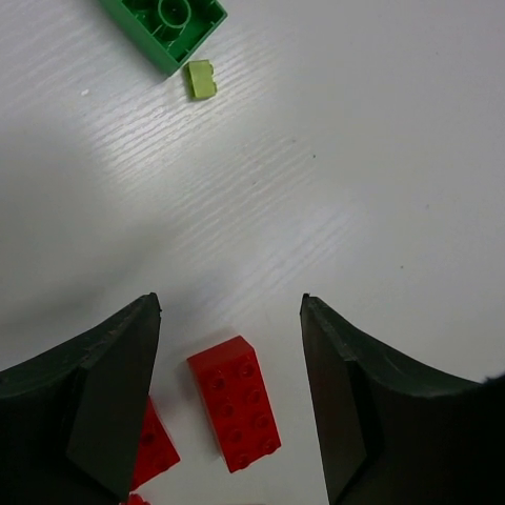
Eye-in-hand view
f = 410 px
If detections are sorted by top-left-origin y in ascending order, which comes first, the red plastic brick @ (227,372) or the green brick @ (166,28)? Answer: The green brick.
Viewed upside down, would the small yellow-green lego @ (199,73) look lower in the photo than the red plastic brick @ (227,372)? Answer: Yes.
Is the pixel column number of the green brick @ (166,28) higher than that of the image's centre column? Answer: No.
